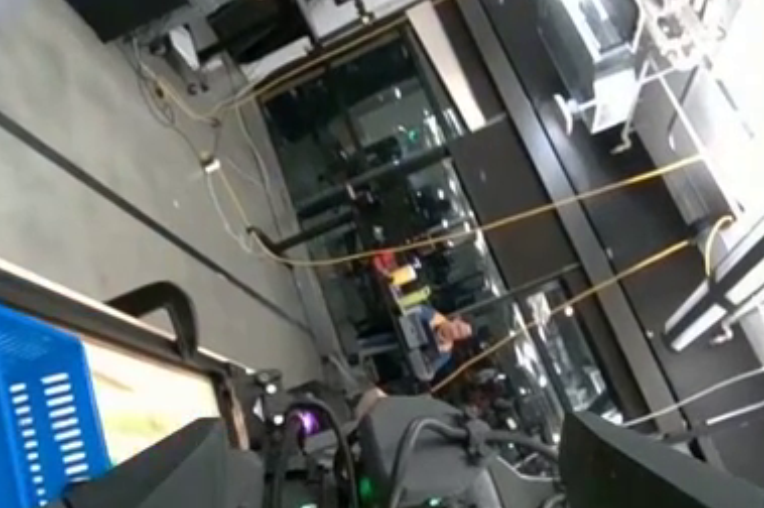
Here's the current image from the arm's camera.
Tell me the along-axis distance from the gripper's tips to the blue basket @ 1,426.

Approx. 184 mm

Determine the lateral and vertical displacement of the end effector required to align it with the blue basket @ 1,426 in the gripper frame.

Left by 172 mm, then down by 96 mm

